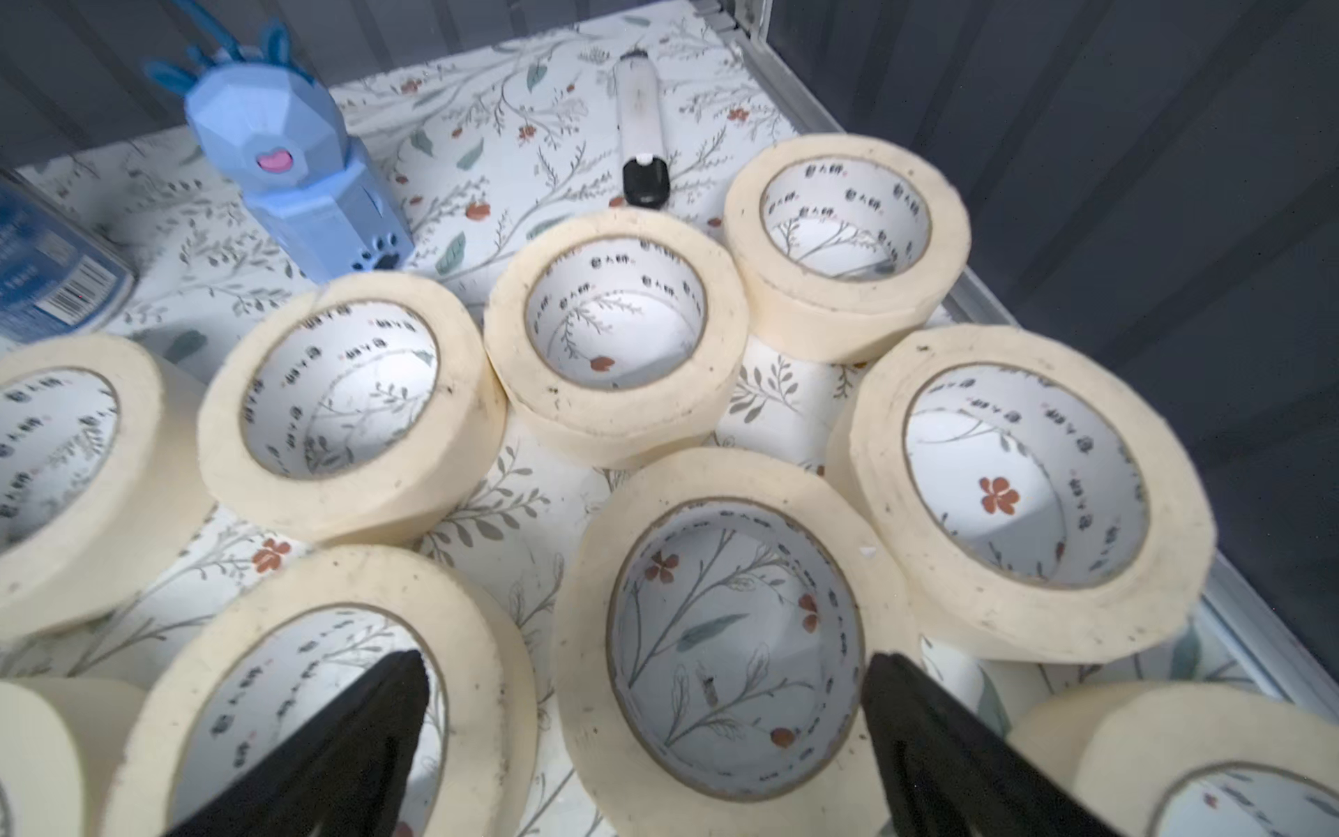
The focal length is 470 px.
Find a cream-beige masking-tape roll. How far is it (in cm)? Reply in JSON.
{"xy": [732, 600], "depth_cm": 18.6}
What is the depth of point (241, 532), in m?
0.21
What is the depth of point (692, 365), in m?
0.19
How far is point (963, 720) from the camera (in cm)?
7.1
